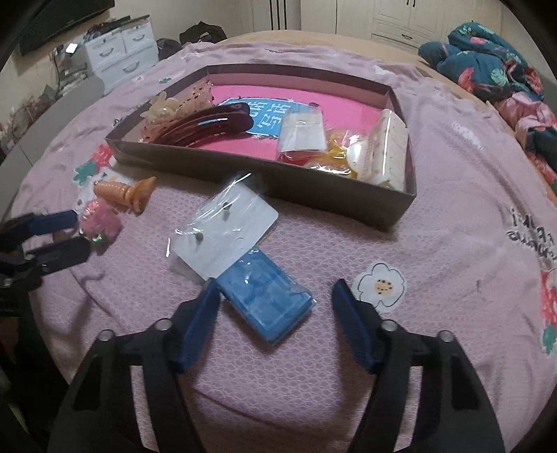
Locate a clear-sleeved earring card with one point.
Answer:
(226, 233)

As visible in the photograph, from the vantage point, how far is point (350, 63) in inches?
13.60

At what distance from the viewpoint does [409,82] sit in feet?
1.041

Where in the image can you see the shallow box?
(347, 205)

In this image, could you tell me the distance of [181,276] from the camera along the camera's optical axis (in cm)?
12.2

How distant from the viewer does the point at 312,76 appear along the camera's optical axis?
9.95 inches

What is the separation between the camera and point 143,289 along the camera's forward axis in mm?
116

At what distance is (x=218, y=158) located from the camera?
0.138 meters

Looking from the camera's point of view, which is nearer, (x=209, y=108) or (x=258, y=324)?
(x=258, y=324)

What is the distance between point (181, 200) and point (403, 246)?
169 millimetres

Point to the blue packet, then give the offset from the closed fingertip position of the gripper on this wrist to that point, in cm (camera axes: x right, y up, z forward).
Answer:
[266, 299], offset (-0.5, 0.4, -3.5)

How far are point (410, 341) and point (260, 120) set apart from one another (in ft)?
0.775

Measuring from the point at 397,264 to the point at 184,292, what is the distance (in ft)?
0.444

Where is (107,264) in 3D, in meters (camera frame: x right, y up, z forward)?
(-0.130, -0.027, 0.125)

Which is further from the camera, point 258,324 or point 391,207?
point 391,207

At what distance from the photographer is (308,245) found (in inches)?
5.25

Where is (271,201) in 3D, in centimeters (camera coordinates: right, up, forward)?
(-0.4, 2.0, 15.1)

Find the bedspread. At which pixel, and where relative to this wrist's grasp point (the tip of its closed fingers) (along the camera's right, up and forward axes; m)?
[452,244], offset (0.136, 0.025, -0.005)

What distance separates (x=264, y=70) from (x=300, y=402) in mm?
383

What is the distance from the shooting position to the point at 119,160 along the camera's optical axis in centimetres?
19.1

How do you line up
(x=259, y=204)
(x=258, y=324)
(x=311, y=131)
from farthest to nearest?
(x=311, y=131)
(x=259, y=204)
(x=258, y=324)
